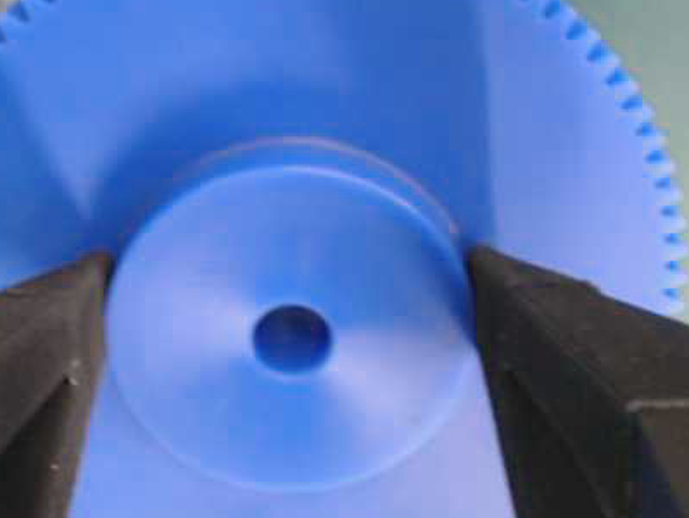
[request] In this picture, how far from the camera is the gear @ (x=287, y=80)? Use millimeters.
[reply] 161
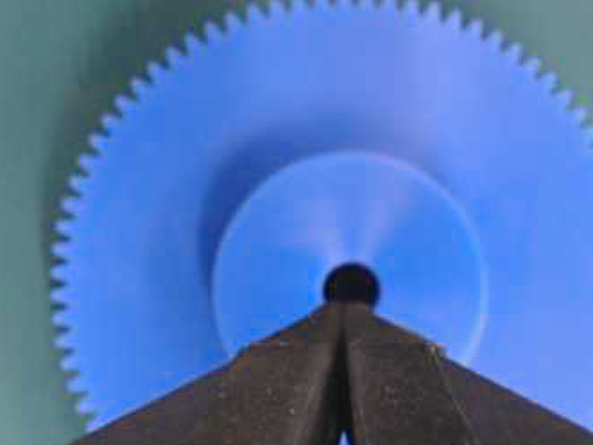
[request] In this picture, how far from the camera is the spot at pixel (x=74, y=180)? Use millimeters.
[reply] 249
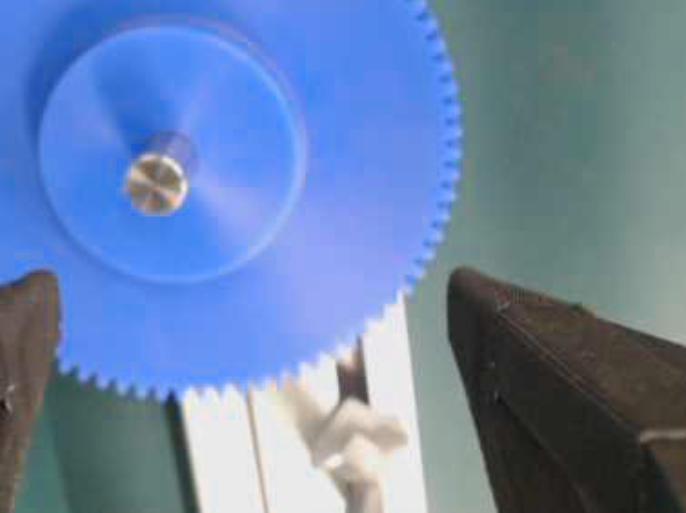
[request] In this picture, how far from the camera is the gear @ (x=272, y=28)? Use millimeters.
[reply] 232
